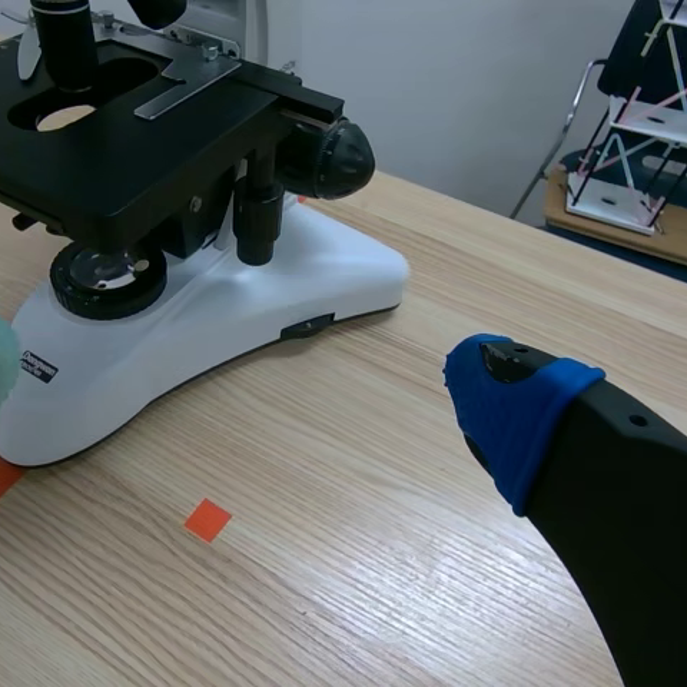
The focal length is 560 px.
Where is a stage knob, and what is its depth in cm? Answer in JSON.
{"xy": [258, 216], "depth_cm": 29.8}
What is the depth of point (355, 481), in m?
0.337
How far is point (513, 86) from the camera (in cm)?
121.2
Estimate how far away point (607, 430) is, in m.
0.077
